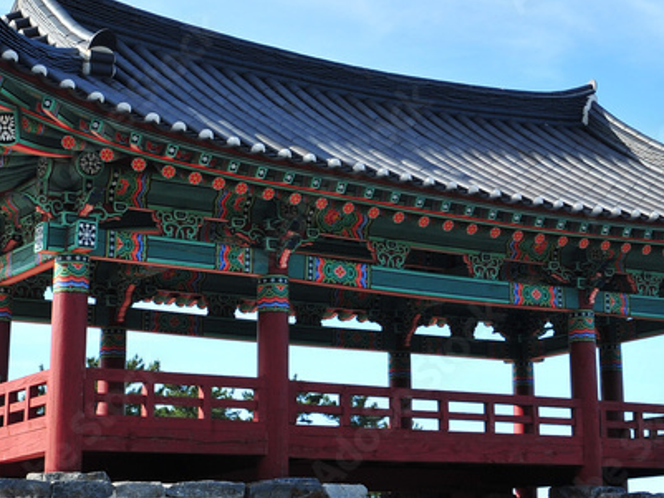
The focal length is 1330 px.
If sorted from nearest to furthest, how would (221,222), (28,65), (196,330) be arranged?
(28,65), (221,222), (196,330)

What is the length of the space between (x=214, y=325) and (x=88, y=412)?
509 cm

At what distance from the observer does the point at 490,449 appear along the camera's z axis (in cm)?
1520

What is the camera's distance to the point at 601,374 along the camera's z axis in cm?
1791

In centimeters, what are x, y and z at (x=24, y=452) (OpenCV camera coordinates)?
(-292, 194, 1336)

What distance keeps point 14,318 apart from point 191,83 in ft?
11.1

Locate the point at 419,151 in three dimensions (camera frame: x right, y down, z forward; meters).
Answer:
(1.11, -1.23, 16.74)

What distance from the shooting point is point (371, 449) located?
14388 mm

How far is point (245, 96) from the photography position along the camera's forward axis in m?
16.6

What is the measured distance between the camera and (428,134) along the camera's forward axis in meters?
17.9

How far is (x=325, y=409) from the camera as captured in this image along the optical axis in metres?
14.0

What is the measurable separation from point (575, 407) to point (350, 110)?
16.3 ft

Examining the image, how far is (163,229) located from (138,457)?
2.30 metres

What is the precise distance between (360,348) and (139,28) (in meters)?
5.24

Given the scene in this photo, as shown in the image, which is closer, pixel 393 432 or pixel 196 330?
pixel 393 432

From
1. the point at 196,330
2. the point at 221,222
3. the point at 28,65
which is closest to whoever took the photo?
the point at 28,65

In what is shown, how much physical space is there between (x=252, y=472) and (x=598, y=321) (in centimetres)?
607

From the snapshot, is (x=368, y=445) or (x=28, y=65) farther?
(x=368, y=445)

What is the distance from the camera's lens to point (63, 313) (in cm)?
1305

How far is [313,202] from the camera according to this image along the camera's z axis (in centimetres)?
1404

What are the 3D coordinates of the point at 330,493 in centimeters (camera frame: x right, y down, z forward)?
(0, 223, 1240)

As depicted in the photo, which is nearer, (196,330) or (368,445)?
(368,445)

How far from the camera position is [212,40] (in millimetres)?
17435
